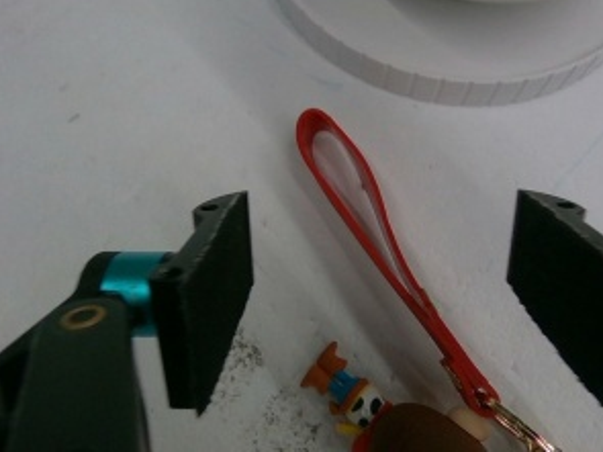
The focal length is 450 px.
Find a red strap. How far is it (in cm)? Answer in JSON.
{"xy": [477, 393], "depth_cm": 12.4}
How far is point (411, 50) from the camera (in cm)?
16.3
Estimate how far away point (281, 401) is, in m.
0.136
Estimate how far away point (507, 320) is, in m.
0.145
